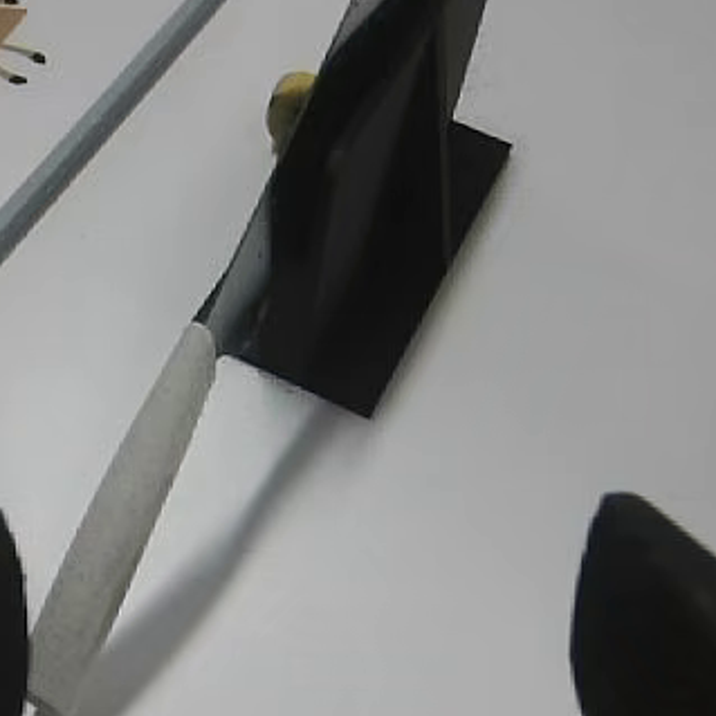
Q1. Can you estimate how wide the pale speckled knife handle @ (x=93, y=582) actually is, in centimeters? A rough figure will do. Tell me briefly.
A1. The pale speckled knife handle @ (x=93, y=582) has a width of 2 centimeters.

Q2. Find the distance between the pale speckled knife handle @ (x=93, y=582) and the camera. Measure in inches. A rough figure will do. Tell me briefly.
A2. The camera sees the pale speckled knife handle @ (x=93, y=582) at a depth of 12 inches.

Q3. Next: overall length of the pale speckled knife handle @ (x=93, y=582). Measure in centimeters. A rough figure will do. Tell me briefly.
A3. The maximum extent of the pale speckled knife handle @ (x=93, y=582) is roughly 12 centimeters.

